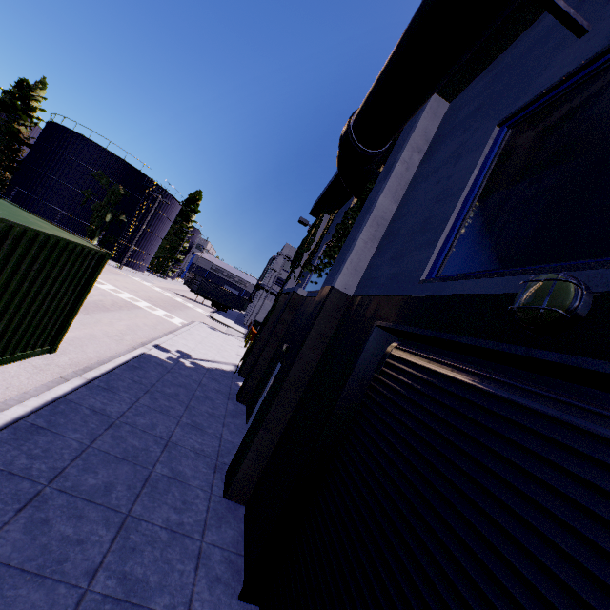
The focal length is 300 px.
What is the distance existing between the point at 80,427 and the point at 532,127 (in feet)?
29.6

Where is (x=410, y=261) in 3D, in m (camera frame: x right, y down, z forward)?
(1.66, -0.68, 4.79)

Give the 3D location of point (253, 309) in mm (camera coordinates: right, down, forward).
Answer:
(-8500, 702, 49906)

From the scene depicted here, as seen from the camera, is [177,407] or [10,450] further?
[177,407]

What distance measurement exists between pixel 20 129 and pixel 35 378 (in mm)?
47713

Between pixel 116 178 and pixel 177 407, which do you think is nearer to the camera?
pixel 177 407

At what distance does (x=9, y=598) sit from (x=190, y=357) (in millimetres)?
11954

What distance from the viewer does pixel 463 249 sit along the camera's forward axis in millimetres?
3852

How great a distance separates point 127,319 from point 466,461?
18.1 meters

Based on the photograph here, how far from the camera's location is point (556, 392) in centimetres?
225

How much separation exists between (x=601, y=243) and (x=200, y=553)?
20.6 feet

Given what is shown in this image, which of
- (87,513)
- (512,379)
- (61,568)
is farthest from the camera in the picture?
(87,513)

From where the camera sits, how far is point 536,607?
1717 mm

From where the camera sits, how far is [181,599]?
397 centimetres

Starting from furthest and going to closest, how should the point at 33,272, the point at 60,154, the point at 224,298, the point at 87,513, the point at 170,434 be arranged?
the point at 224,298 → the point at 60,154 → the point at 170,434 → the point at 33,272 → the point at 87,513

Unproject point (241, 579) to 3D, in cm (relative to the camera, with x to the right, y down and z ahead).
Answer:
(-97, 421, 468)

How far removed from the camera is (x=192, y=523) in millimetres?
5227

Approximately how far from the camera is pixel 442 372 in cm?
333

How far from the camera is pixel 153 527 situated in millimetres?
4781

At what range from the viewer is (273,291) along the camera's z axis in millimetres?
49188

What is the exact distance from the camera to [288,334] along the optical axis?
11.4m

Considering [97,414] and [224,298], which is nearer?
[97,414]

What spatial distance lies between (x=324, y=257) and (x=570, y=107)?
5035 mm
